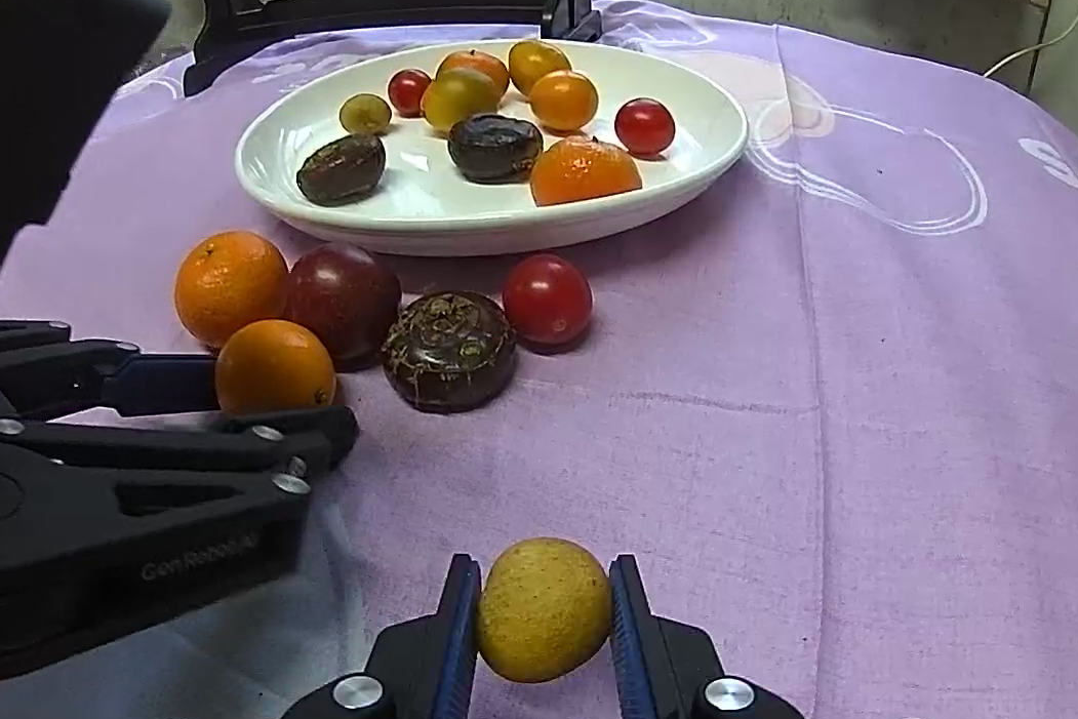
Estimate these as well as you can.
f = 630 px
If the dark wrinkled fruit @ (345, 171) and the small yellow fruit @ (544, 606) swapped places, would the dark wrinkled fruit @ (345, 171) end up farther from the camera than it is now? Format: JSON
Answer:
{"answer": "no"}
Would a hand coming straight in from the right edge of the frame pass the red tomato @ (544, 291)'s horizontal position before reaching the dark wrinkled fruit @ (345, 171)'s? Format: JSON
Answer:
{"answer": "yes"}
If I pad the canvas so the dark wrinkled fruit @ (345, 171) ends up centred, which side needs the extra padding, left or right? Format: JSON
Answer:
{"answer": "left"}
Would it be correct to say the red tomato @ (544, 291) sits farther from the lens than the small yellow fruit @ (544, 606)? Format: JSON
Answer:
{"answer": "yes"}
